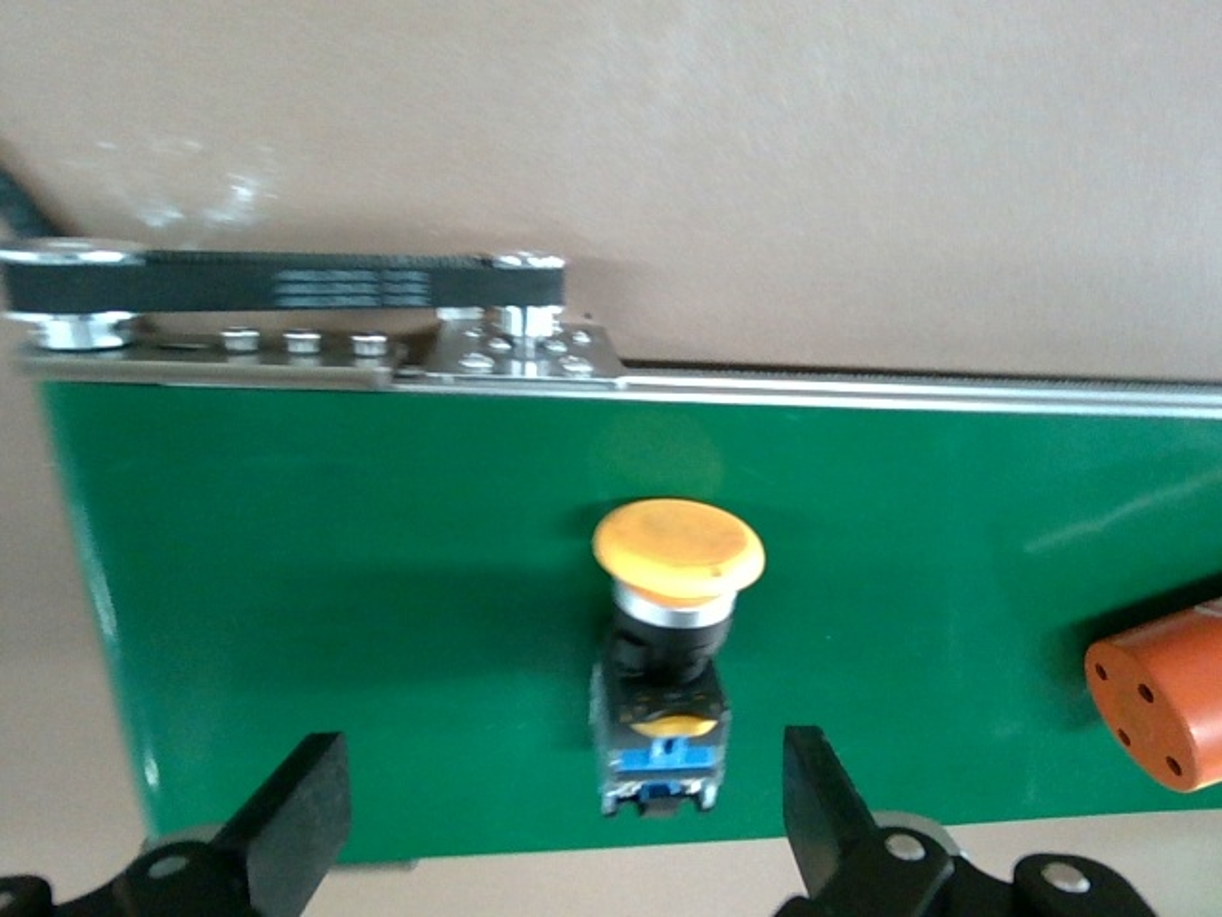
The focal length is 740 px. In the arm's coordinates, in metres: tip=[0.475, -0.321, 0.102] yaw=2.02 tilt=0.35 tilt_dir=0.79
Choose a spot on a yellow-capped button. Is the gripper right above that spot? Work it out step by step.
Yellow-capped button: pixel (684, 553)
Going straight down, the gripper lands at: (559, 634)
Gap right in the image ≈ 0.031 m
Gap up in the image ≈ 0.030 m
Image right, in the arm's axes = (cos(yaw), sin(yaw)) = (cos(2.02), sin(2.02)) = (-0.434, 0.901)
Image up, in the arm's axes = (-sin(yaw), cos(yaw)) = (-0.901, -0.434)
Move = gap right · image right + gap up · image up = 0.031 · (-0.434, 0.901) + 0.030 · (-0.901, -0.434) = (-0.040, 0.015) m
Goal = tip + move = (0.475, -0.321) + (-0.040, 0.015) = (0.435, -0.306) m
Length of the move = √((-0.040)² + 0.015²) = 0.043 m
Lined up (within 0.02 m)? 0.043 ≥ 0.02, so no
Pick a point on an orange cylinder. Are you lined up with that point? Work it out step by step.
Orange cylinder: pixel (1156, 673)
Going straight down, the gripper lands at: (559, 634)
Gap right in the image ≈ 0.164 m
Gap up in the image ≈ -0.016 m
Image right, in the arm's axes = (cos(yaw), sin(yaw)) = (cos(2.02), sin(2.02)) = (-0.434, 0.901)
Image up, in the arm's axes = (-sin(yaw), cos(yaw)) = (-0.901, -0.434)
Move = gap right · image right + gap up · image up = 0.164 · (-0.434, 0.901) + (-0.016) · (-0.901, -0.434) = (-0.057, 0.155) m
Goal = tip + move = (0.475, -0.321) + (-0.057, 0.155) = (0.418, -0.166) m
Length of the move = √((-0.057)² + 0.155²) = 0.165 m
Lined up (within 0.02 m)? 0.165 ≥ 0.02, so no
